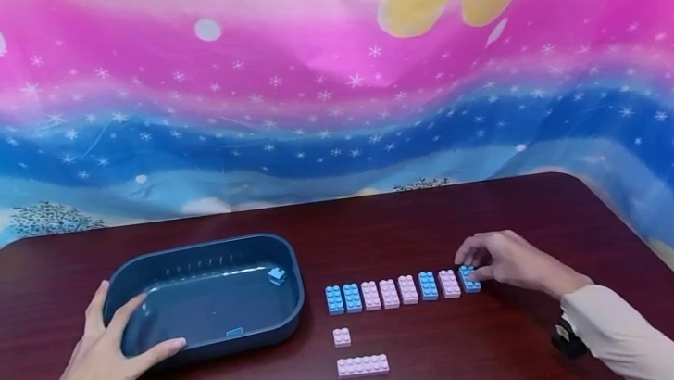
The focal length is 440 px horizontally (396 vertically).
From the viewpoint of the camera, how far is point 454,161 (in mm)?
764

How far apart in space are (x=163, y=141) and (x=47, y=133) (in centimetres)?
14.2

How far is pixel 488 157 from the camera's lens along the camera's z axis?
76.3cm

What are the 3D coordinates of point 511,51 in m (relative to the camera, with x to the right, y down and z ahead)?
(0.244, -0.217, 0.612)

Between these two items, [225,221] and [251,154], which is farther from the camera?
[225,221]

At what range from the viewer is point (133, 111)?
577 millimetres

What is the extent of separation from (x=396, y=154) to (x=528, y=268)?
259 mm

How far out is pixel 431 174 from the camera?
77.3 centimetres

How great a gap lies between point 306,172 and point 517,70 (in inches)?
13.91

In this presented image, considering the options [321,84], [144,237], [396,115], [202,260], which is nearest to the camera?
[321,84]

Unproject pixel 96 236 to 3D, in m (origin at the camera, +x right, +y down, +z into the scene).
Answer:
(-0.399, 0.086, 0.710)

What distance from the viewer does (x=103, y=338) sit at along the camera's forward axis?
47.9 cm

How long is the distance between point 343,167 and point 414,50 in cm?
23.5

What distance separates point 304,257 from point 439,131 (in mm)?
305

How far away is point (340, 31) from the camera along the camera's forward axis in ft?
1.543

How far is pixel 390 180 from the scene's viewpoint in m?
0.754

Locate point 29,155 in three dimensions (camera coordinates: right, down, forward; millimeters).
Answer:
(-407, -51, 555)

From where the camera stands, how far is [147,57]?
477 mm

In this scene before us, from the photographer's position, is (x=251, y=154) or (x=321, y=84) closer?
(x=321, y=84)

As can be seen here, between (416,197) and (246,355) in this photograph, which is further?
(416,197)

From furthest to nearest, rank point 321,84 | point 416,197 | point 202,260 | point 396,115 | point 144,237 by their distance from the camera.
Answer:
point 416,197
point 144,237
point 202,260
point 396,115
point 321,84

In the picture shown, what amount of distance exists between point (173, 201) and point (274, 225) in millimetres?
172

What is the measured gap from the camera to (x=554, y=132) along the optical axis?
2.450ft
